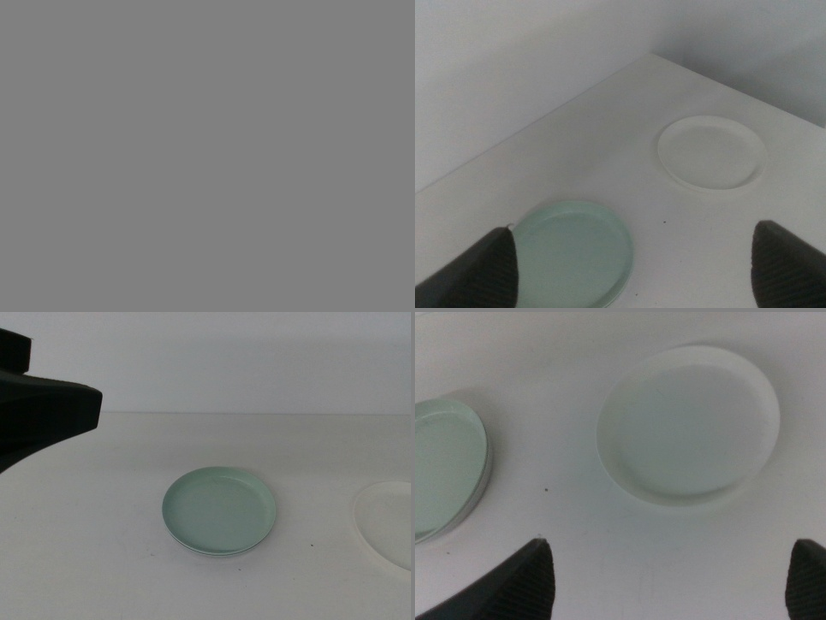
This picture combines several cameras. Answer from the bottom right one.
Question: Length of the straight line joining the white bowl at (687, 423) and the mint green bowl at (426, 474) (metres)? Tell me briefly.
Answer: approx 0.312 m

Question: width of the white bowl at (687, 423) (metres)? Tell me briefly.
Answer: roughly 0.183 m

Question: What is the distance between the camera and the white bowl at (687, 423) (metres)? Tell me briefly.
Answer: Its depth is about 0.405 m.

